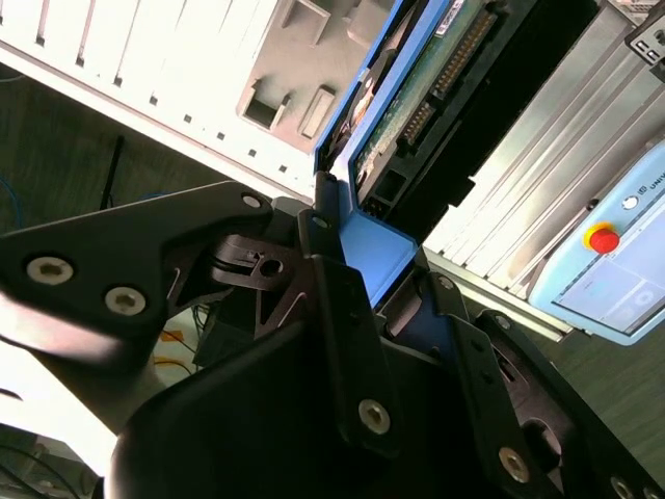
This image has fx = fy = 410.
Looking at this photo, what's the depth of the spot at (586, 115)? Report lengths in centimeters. Close to 46.3 cm.
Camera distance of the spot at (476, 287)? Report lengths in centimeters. About 58.6 cm from the camera.
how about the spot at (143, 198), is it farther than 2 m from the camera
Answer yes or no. No
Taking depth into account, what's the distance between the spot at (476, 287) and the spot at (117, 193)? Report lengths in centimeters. The distance is about 126.2 cm.
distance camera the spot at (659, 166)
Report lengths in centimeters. Somewhere near 44.6 cm.
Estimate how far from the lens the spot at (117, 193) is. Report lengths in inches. Looks like 55.0 in.
